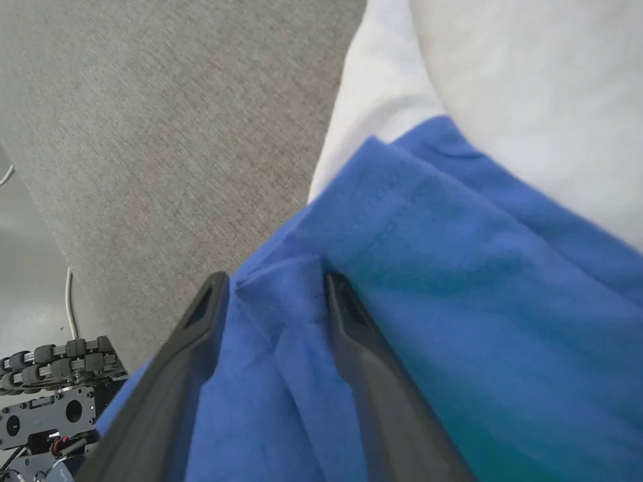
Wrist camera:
The spot at (80,21) or the spot at (191,86), farther from camera? Answer in a sentence.
=> In terms of distance to the camera, between the spot at (80,21) and the spot at (191,86) the larger belongs to the spot at (80,21).
Identify the one closer to the camera: the spot at (183,97) or the spot at (386,385). Answer in a sentence.
=> Of the spot at (183,97) and the spot at (386,385), the one in front from the camera's view is the spot at (386,385).
I'd like the distance from the camera to the spot at (151,167). Answer in a sentence.
=> Measured from the camera, the spot at (151,167) is 15.0 centimetres away.
